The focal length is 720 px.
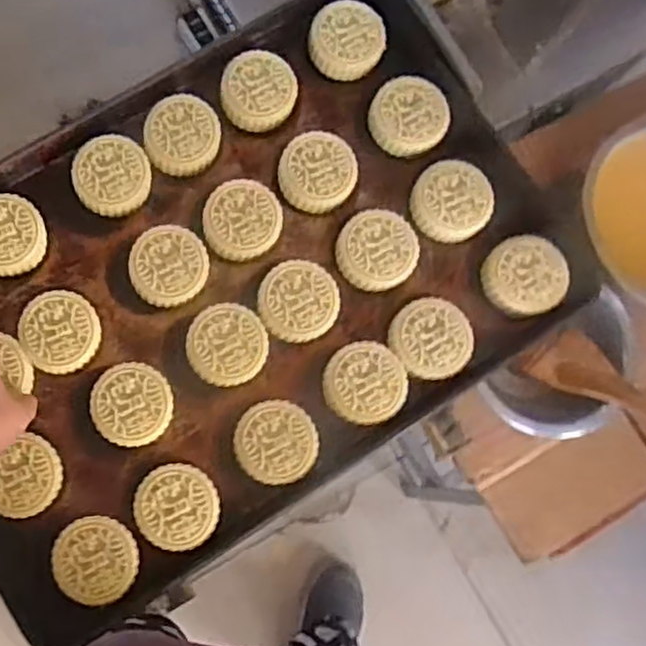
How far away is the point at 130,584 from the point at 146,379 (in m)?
0.17

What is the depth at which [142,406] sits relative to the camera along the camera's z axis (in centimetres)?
60.1

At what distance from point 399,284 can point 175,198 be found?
223mm

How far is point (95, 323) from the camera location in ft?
2.00

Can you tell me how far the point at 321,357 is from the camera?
658mm

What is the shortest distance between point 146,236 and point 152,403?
152 mm

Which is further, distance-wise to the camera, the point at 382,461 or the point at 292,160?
the point at 382,461

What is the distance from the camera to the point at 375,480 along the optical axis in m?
1.36

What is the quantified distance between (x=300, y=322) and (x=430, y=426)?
15.3 centimetres

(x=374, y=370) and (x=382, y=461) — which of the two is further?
(x=382, y=461)

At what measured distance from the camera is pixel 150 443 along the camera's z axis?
2.030ft

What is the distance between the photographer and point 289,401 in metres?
0.65

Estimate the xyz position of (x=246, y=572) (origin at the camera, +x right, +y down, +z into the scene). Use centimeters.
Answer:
(-13.8, 43.2, 121.6)

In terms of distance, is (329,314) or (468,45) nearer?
(329,314)

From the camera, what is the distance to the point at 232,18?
28.86 inches

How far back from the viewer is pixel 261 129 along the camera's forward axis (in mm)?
695

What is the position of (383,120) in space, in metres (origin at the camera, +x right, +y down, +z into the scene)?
(0.049, -0.190, 0.719)

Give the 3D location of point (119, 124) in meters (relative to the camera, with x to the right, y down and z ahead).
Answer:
(-0.198, -0.189, 0.676)

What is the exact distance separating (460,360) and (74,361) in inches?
13.55

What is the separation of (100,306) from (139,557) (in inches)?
8.87

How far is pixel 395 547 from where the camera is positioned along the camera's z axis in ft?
4.48

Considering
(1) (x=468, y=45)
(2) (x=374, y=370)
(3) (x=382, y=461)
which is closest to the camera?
(2) (x=374, y=370)

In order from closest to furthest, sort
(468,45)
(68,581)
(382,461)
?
(68,581), (468,45), (382,461)
